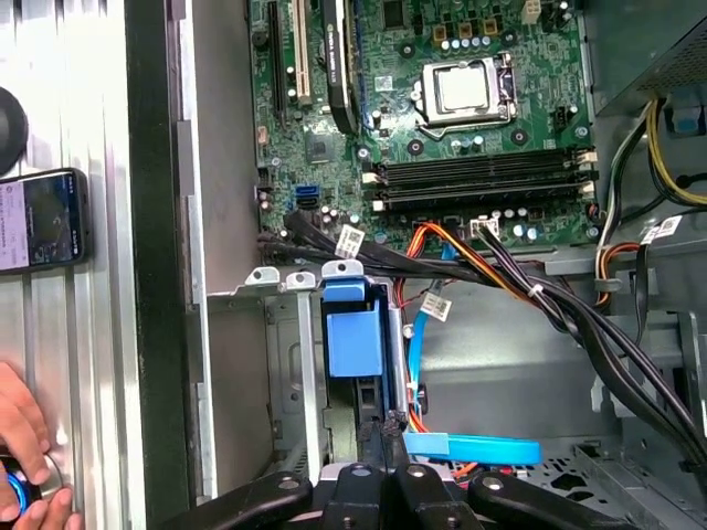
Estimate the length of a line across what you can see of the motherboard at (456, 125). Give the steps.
Actual span ≈ 24.7 cm
Edge pixels: (256, 125), (590, 125)
Span in pixels = 590 − 256 = 334 px
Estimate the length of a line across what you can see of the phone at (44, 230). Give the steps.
Actual span ≈ 8.0 cm
Edge pixels: (44, 172), (44, 268)
Span in pixels = 268 − 172 = 96 px
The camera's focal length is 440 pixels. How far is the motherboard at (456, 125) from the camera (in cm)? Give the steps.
Distance from the camera = focal length × actual span ÷ span in pixels = 440 × 24.7 ÷ 334 = 32.5 cm
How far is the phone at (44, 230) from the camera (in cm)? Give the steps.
Distance from the camera = focal length × actual span ÷ span in pixels = 440 × 8.0 ÷ 96 = 36.7 cm
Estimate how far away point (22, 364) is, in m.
0.366
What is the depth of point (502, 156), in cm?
31.2
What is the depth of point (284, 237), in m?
0.324
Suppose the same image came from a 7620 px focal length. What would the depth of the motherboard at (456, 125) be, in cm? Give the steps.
Distance from the camera = focal length × actual span ÷ span in pixels = 7620 × 24.7 ÷ 334 = 563.5 cm
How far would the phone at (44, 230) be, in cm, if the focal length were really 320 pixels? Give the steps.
Distance from the camera = focal length × actual span ÷ span in pixels = 320 × 8.0 ÷ 96 = 26.7 cm
